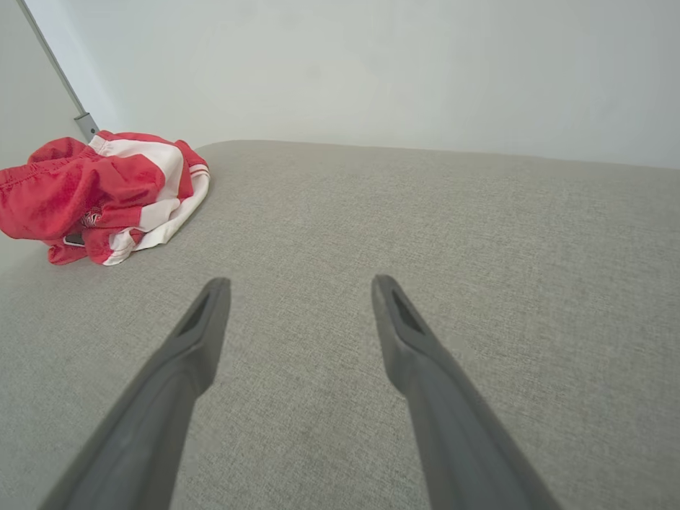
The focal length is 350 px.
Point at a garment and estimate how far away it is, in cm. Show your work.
Pixel: (96, 189)
Edge pixels: (7, 235), (197, 154)
Apparent size = √((197 - 7)² + (235 - 154)²) = 207 px
Real size ≈ 21.3 cm
Depth = focal length · real size / apparent size = 350 · 21.3 / 207 = 36.0 cm
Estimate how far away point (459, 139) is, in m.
0.538
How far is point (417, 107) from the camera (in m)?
0.543
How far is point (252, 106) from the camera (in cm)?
72.5
